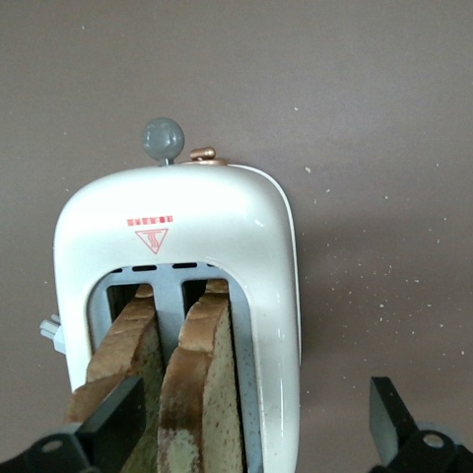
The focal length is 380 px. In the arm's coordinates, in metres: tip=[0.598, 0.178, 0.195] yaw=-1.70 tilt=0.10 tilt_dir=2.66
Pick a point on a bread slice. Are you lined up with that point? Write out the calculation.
Bread slice: pixel (201, 393)
Where the gripper would land: (266, 342)
Gap right in the image ≈ -0.021 m
Gap up in the image ≈ 0.006 m (measured parallel to the ground, though from here the point appears below the landing spot)
Image right, in the arm's axes = (cos(yaw), sin(yaw)) = (cos(-1.70), sin(-1.70)) = (-0.129, -0.992)
Image up, in the arm's axes = (-sin(yaw), cos(yaw)) = (0.992, -0.129)
Move = gap right * image right + gap up * image up = -0.021 * (-0.129, -0.992) + 0.006 * (0.992, -0.129) = (0.009, 0.020) m
Goal = tip + move = (0.598, 0.178) + (0.009, 0.020) = (0.607, 0.198) m
Distance to move = sqrt(0.009^2 + 0.020^2) = 0.022 m
Lined up (within 0.02 m)? 0.022 >= 0.02, so no
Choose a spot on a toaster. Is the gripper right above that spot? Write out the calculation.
Toaster: pixel (261, 226)
Where the gripper would land: (266, 342)
Gap right in the image ≈ -0.001 m
Gap up in the image ≈ 0.062 m
Image right, in the arm's axes = (cos(yaw), sin(yaw)) = (cos(-1.70), sin(-1.70)) = (-0.129, -0.992)
Image up, in the arm's axes = (-sin(yaw), cos(yaw)) = (0.992, -0.129)
Move = gap right * image right + gap up * image up = -0.001 * (-0.129, -0.992) + 0.062 * (0.992, -0.129) = (0.062, -0.007) m
Goal = tip + move = (0.598, 0.178) + (0.062, -0.007) = (0.660, 0.171) m
Distance to move = sqrt(0.062^2 + (-0.007)^2) = 0.062 m
Lined up (within 0.02 m)? 0.062 >= 0.02, so no
